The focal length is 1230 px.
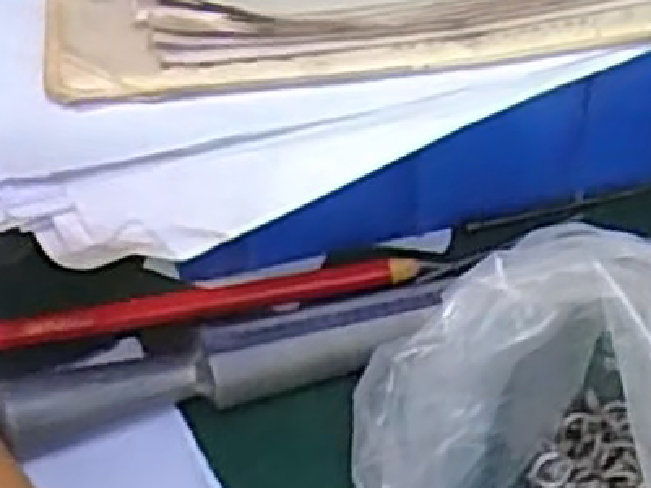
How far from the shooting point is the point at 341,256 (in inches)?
15.52

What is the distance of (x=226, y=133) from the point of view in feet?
0.990

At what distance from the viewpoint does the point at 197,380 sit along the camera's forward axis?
14.08 inches

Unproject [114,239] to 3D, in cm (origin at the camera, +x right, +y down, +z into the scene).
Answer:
(-4.9, -0.1, 28.7)

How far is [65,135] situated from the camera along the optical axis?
0.987 feet

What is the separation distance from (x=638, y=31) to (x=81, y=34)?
0.146m

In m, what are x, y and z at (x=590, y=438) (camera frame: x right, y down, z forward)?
(0.075, 0.055, 0.343)

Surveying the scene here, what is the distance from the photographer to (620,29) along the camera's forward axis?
1.050 feet

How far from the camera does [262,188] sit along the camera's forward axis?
0.954 feet

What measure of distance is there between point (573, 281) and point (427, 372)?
0.047 m

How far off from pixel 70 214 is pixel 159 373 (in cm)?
8.2

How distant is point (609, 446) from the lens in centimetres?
33.7

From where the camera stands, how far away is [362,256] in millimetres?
392

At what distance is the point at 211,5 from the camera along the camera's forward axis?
316 millimetres

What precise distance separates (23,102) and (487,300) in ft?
0.414

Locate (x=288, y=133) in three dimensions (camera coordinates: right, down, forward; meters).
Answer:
(-0.009, -0.027, 0.303)

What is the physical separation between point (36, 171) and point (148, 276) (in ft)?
0.396
